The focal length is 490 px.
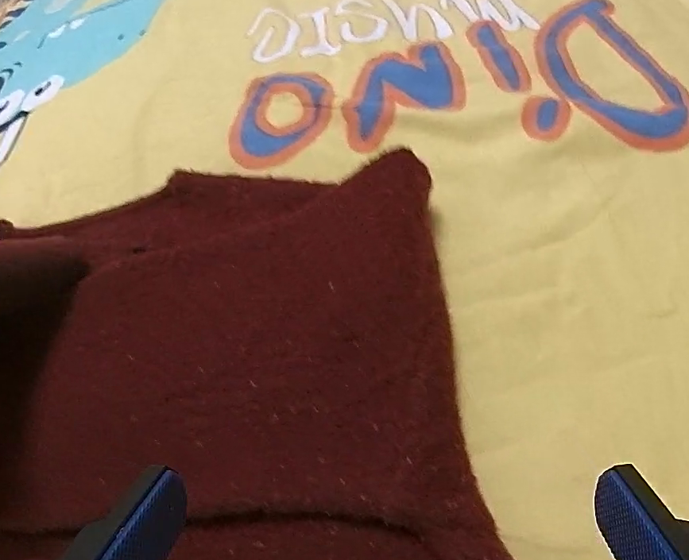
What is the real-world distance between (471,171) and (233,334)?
6.69 inches

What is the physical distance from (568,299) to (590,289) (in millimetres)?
15

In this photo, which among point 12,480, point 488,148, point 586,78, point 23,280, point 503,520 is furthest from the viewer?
point 586,78

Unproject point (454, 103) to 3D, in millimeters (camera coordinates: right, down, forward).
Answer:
(75, -126, 326)

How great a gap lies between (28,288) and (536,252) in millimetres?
299

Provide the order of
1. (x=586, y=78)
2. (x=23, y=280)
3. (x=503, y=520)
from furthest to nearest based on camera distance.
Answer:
(x=586, y=78), (x=23, y=280), (x=503, y=520)

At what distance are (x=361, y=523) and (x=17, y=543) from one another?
0.20m

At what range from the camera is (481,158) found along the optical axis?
0.963ft

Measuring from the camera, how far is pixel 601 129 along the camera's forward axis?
286mm

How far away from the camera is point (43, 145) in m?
0.42

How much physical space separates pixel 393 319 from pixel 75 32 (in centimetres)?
72.1

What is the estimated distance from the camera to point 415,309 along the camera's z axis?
0.22m

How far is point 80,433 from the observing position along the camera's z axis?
226 millimetres

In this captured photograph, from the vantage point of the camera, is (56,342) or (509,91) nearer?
(56,342)

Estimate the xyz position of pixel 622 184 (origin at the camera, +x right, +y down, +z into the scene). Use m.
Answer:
(0.171, -0.063, 0.266)

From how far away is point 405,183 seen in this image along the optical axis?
0.806ft

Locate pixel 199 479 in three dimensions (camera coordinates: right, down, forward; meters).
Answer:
(-0.067, 0.088, 0.201)

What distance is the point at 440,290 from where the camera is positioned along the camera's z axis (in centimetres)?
22.7

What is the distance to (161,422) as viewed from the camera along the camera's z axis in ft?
0.72

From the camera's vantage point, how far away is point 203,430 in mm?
215

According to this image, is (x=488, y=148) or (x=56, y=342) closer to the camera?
(x=56, y=342)

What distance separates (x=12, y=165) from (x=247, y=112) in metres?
0.28

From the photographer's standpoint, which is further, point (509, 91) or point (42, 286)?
point (509, 91)
